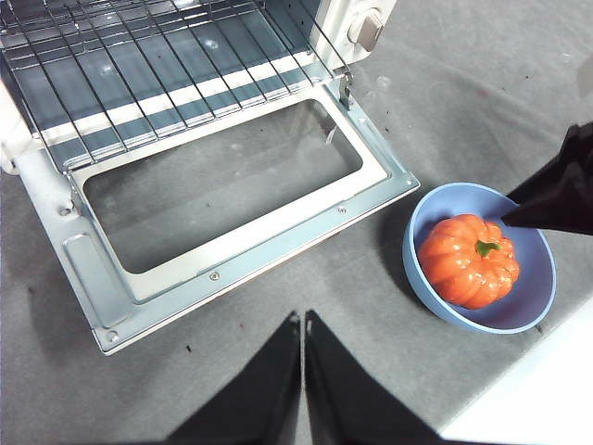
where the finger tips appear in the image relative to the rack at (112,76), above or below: below
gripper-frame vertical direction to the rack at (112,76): up
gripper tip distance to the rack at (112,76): 13.6 inches
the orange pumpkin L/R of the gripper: right
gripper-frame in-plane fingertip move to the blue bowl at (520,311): right by 7.2 inches, down by 4.9 inches
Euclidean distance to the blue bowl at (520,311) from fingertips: 11.9 inches
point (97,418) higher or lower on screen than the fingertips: lower
